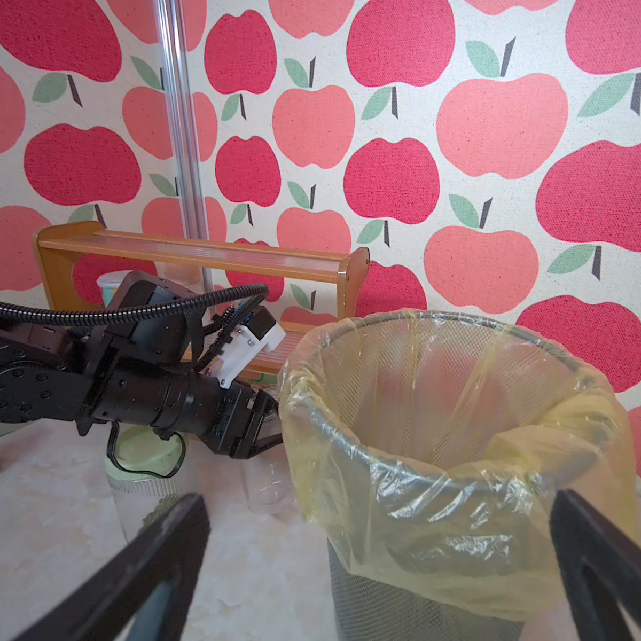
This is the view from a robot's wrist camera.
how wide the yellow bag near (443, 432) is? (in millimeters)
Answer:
218 mm
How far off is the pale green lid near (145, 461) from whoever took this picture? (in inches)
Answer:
14.6 in
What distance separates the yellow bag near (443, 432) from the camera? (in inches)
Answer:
16.5 in
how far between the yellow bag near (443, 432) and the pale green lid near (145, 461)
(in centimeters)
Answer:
32.2 cm
